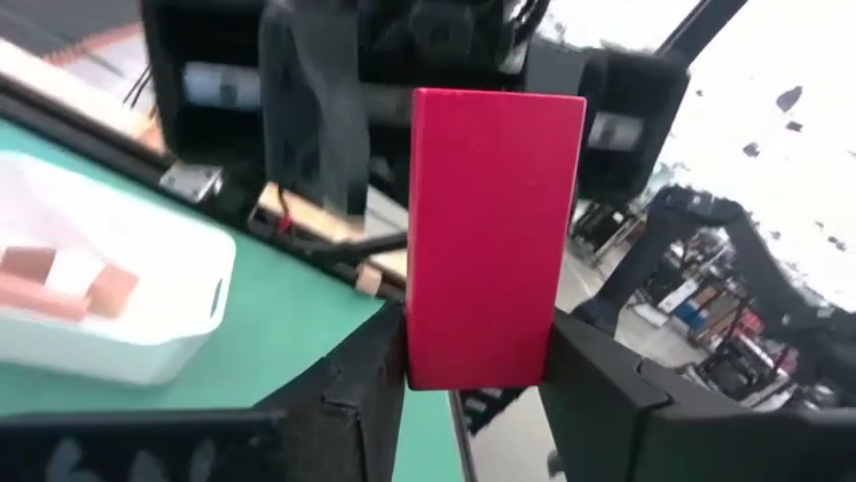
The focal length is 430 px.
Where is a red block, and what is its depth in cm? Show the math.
Location: (495, 151)
Edges: (409, 237), (562, 246)
Apparent size = sqrt((562 - 409)^2 + (246 - 237)^2) = 153 px
Physical size: about 3.0 cm
Depth = focal length * physical size / apparent size = 430 * 3.0 / 153 = 8.4 cm
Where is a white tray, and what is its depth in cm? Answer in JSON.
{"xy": [135, 348], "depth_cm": 32.3}
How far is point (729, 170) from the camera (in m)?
3.725
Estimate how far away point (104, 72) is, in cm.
216.0
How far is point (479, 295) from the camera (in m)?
0.089
